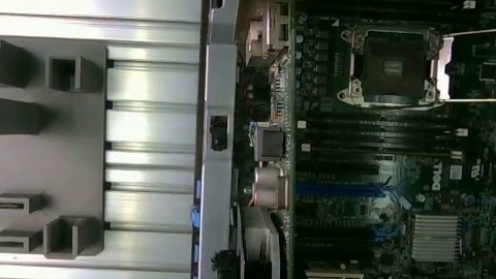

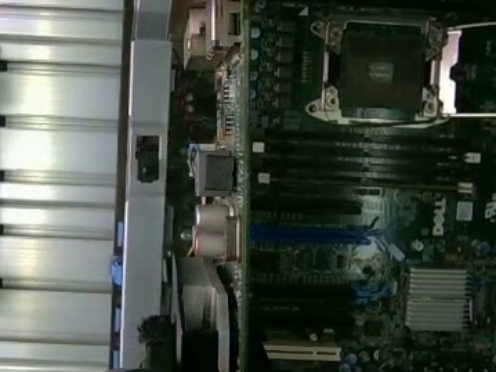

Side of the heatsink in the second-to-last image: right.
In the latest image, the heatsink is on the right.
